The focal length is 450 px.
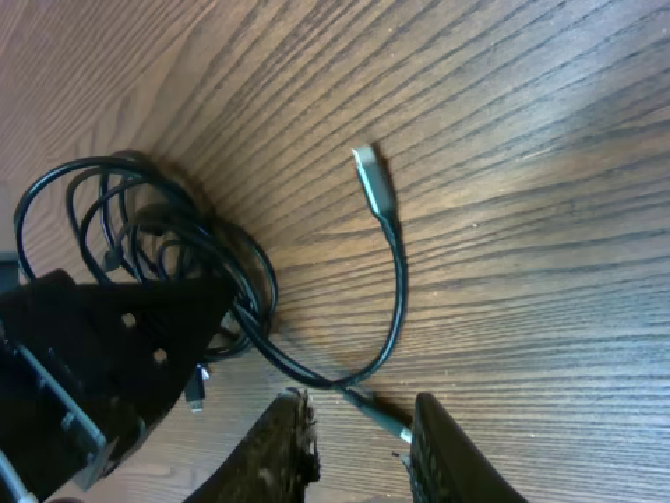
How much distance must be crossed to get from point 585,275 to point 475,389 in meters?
0.08

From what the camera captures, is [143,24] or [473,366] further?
[143,24]

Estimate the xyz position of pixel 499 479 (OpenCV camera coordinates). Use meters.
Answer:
(0.022, 0.031, 0.059)

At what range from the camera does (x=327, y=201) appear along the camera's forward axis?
22.0 centimetres

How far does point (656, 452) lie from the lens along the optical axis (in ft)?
0.54

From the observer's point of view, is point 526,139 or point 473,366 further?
point 473,366

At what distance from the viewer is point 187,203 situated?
0.28 m

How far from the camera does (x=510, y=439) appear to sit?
0.20m

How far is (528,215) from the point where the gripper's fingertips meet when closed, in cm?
10.8

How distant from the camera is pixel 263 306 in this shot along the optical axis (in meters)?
0.27

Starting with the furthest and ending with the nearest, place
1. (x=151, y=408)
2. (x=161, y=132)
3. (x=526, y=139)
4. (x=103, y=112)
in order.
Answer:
(x=103, y=112), (x=161, y=132), (x=151, y=408), (x=526, y=139)

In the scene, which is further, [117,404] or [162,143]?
[162,143]

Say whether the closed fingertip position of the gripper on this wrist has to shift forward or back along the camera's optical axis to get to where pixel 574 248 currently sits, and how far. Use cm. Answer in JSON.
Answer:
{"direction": "forward", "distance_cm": 6.5}

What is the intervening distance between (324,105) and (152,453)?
40.3 cm

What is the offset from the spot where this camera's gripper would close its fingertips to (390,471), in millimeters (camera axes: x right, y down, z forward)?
(25, 93, 165)

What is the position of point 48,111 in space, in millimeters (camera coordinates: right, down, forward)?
(-212, -104, 349)

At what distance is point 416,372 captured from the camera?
223 millimetres

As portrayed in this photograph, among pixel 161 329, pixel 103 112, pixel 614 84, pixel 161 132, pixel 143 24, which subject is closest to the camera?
pixel 614 84

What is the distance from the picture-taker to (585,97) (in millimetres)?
142

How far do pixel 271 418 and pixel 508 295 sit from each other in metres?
0.13

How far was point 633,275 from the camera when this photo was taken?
150 millimetres

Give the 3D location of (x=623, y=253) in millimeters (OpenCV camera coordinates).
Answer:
(101, 1, 150)

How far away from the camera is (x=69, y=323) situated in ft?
0.58

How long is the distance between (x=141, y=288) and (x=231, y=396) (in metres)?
0.14

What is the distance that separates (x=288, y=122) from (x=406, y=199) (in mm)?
70

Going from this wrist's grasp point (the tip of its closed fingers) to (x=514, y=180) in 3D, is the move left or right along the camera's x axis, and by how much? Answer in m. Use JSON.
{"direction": "right", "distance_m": 0.060}

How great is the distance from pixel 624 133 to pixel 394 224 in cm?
9.5
